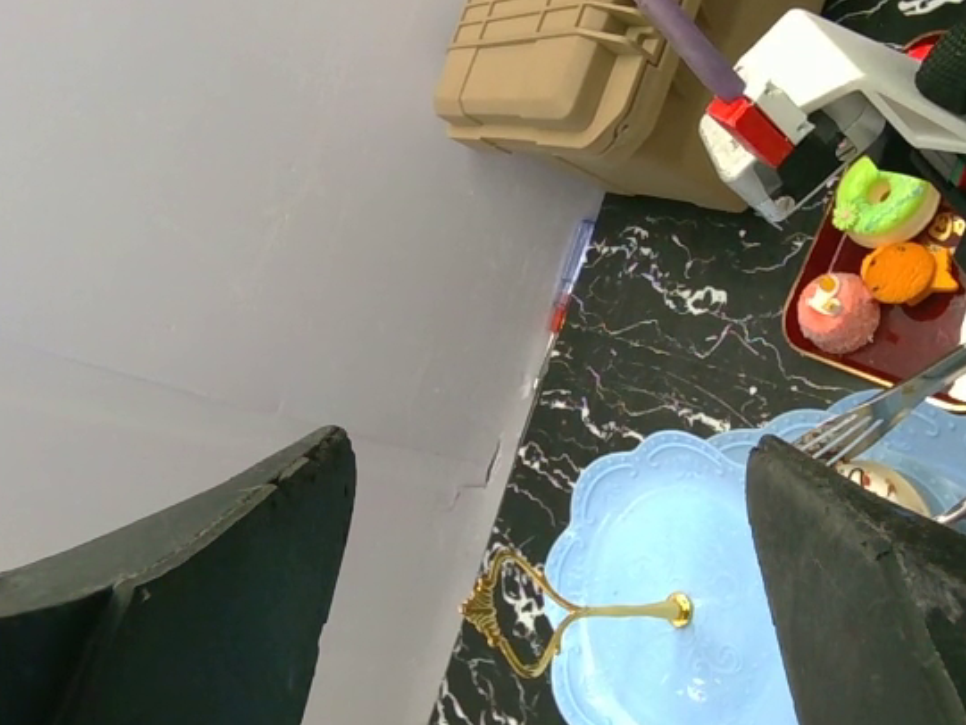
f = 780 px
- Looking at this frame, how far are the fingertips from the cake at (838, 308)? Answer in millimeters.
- Approximately 413 millimeters.
